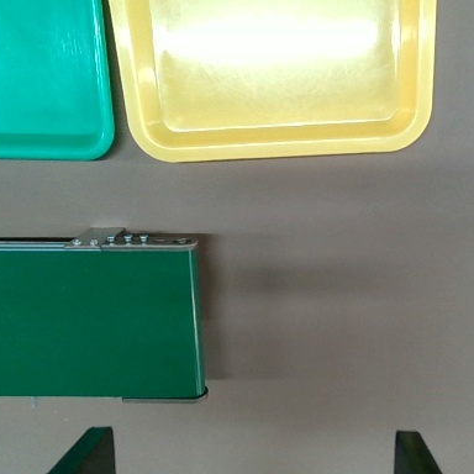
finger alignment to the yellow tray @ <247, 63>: left by 2cm, up by 21cm
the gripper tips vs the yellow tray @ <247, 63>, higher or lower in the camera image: lower
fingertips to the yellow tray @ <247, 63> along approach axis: 29cm
